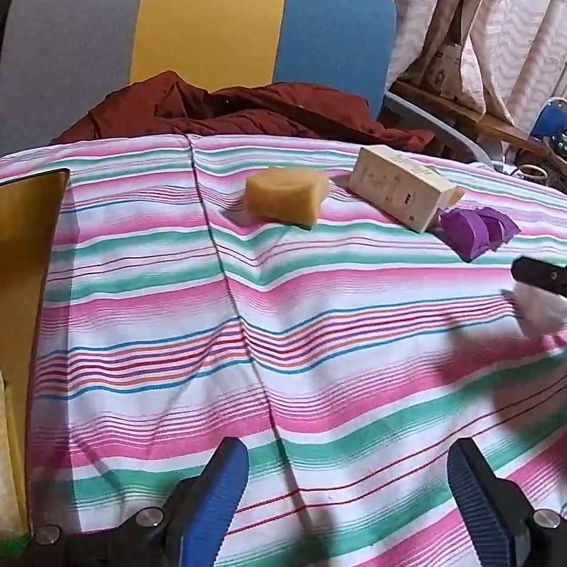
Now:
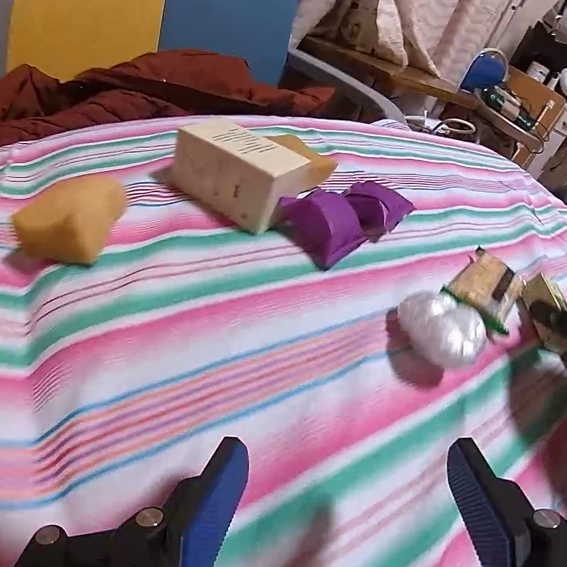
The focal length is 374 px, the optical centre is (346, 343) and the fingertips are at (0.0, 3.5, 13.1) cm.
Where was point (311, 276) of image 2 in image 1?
[462, 264]
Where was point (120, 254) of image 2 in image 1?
[330, 226]
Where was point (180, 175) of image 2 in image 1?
[358, 182]
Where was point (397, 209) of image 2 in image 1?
[509, 229]
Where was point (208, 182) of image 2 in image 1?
[383, 190]
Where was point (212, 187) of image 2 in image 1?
[385, 194]
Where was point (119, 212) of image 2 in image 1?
[324, 198]
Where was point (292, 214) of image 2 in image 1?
[442, 222]
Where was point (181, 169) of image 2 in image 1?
[360, 178]
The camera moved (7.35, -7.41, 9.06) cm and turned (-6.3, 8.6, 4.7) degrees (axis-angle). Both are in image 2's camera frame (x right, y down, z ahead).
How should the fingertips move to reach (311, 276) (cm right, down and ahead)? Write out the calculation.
Same point in image 1: (462, 264)
Lens distortion: too large to triangulate
Estimated depth ≈ 24.9 cm
Right of the camera = (x − centre x) × depth / focal length = (311 − 346) × 24.9 / 374 = -2.3 cm
Down from the camera = (y − centre y) × depth / focal length = (276 − 343) × 24.9 / 374 = -4.5 cm
Offset = (right, down, depth) − fingertips = (-2.3, -4.5, 24.9) − (0.0, 3.5, 13.1) = (-2.3, -8.0, 11.8) cm
Is that point where the fingertips would close? no
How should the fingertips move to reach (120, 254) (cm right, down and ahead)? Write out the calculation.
Same point in image 1: (330, 226)
Lens distortion: too large to triangulate
Estimated depth ≈ 20.0 cm
Right of the camera ≈ -14.2 cm
Down from the camera ≈ -5.6 cm
Offset = (right, down, depth) − fingertips = (-14.2, -5.6, 20.0) − (0.0, 3.5, 13.1) = (-14.2, -9.1, 6.9) cm
Is that point where the fingertips would close? no
